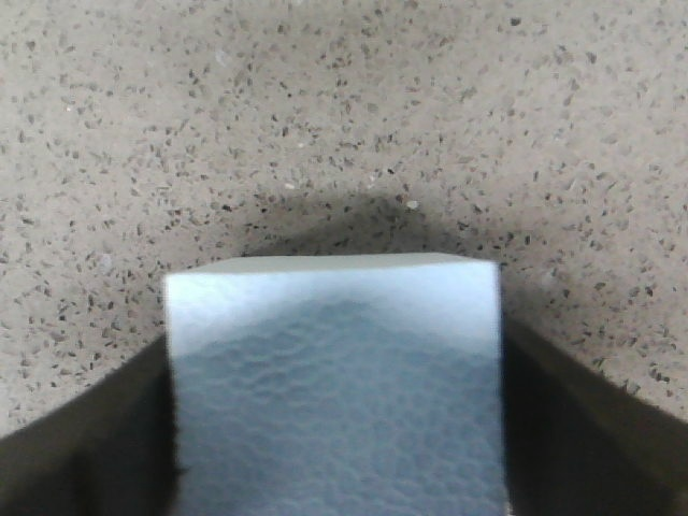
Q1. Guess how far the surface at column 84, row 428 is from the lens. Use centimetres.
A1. 7.2 cm

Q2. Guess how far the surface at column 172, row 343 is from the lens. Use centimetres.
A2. 9.2 cm

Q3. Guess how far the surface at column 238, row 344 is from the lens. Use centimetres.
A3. 9.2 cm

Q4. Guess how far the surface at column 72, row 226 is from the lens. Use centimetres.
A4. 15.5 cm

